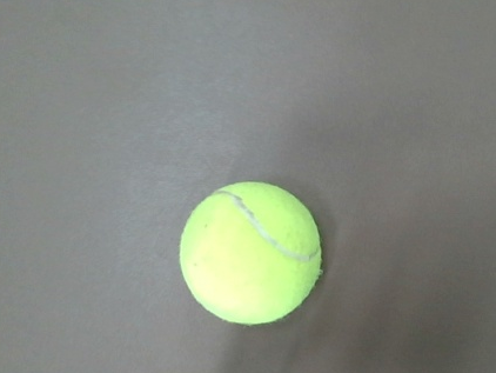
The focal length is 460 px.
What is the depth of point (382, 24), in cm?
23.5
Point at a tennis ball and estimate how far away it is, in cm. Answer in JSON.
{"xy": [249, 241], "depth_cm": 19.1}
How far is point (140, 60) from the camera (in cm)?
23.8
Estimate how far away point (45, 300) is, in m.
0.248
